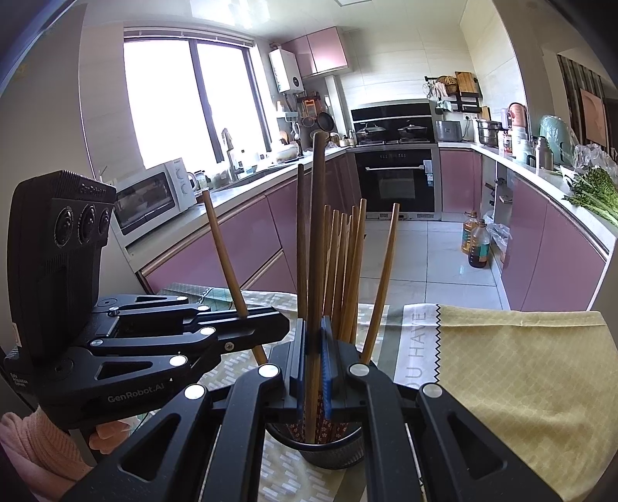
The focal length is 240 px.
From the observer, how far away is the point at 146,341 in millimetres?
88

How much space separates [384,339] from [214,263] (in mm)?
758

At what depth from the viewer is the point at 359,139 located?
2.181m

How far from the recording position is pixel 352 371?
77 millimetres

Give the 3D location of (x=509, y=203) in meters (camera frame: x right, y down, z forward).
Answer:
(1.260, -0.406, 1.062)

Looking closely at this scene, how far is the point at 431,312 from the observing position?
0.287 meters

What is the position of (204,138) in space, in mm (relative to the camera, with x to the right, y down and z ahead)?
(-804, -985, 1481)

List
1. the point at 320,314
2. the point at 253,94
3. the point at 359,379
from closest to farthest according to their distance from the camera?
the point at 359,379
the point at 320,314
the point at 253,94

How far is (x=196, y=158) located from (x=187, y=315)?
5.662 ft

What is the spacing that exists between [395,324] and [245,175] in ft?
5.285

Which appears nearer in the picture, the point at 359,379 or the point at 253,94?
the point at 359,379

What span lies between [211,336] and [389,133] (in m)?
2.520

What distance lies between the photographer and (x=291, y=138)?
83.76 inches

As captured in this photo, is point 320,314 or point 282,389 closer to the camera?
point 282,389

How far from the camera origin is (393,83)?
6.274 feet

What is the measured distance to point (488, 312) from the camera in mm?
256

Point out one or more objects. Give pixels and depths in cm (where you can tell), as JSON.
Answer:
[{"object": "darker chopstick", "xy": [315, 270], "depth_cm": 10.3}, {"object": "holder", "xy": [332, 450]}]

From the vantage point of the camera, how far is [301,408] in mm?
68
